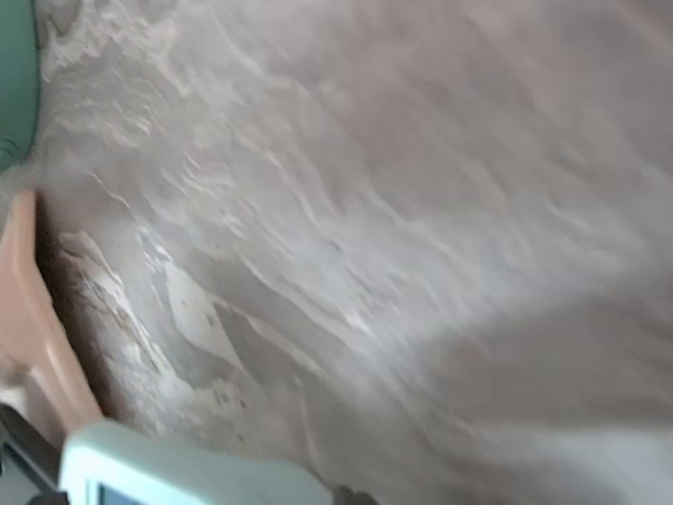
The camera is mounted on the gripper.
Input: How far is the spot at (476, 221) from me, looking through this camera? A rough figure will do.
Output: It's 4 inches away.
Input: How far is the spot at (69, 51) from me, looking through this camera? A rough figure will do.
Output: It's 7 inches away.
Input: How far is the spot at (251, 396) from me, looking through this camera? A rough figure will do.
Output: It's 6 inches away.
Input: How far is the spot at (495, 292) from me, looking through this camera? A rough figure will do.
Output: It's 4 inches away.
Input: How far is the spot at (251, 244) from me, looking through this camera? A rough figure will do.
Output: It's 5 inches away.
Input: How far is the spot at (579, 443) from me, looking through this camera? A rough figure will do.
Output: It's 4 inches away.
